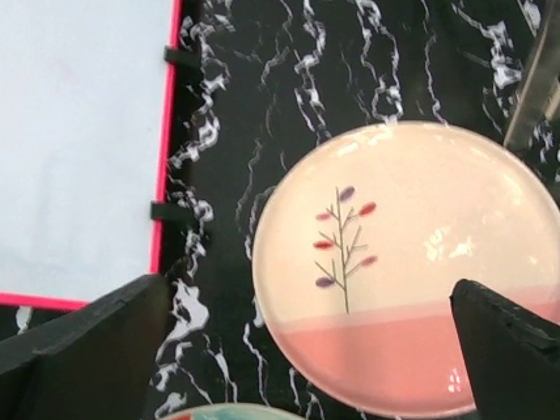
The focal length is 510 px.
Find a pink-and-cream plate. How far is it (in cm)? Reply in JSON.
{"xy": [401, 211], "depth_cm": 36.2}
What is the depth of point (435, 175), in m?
0.369
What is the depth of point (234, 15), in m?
0.473
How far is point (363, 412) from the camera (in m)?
0.316
